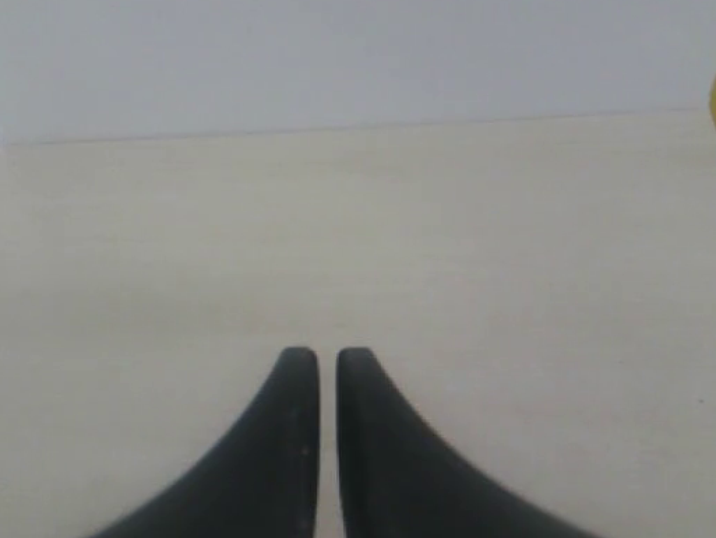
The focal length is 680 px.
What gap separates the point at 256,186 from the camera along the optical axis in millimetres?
569

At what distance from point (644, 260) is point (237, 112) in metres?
0.38

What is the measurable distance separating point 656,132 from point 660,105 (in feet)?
0.12

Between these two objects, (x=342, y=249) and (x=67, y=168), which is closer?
(x=342, y=249)

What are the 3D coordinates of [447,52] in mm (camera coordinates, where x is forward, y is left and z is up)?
(596, -78, 188)

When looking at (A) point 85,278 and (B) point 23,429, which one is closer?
(B) point 23,429

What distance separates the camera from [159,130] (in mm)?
647

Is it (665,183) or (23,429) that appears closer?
(23,429)

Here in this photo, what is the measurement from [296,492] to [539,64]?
1.938 ft

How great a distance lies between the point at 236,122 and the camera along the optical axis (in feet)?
2.10

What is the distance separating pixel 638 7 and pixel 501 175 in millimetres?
181

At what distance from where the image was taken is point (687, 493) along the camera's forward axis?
311 millimetres

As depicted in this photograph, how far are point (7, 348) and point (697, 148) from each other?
1.761 feet

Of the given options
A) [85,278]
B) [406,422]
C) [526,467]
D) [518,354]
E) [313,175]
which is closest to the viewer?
[406,422]

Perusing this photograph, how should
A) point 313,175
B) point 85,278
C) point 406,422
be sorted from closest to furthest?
1. point 406,422
2. point 85,278
3. point 313,175

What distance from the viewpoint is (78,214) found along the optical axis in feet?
1.81

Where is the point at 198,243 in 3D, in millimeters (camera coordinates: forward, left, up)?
(501, 117, 18)

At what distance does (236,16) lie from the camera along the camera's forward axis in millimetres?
580

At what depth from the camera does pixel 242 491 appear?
0.07 metres

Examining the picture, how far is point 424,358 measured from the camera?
0.39 metres

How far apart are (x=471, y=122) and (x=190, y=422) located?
40.0 centimetres

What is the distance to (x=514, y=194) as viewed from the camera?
1.745 feet

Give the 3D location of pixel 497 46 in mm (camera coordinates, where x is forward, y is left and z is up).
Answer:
(593, -120, 192)
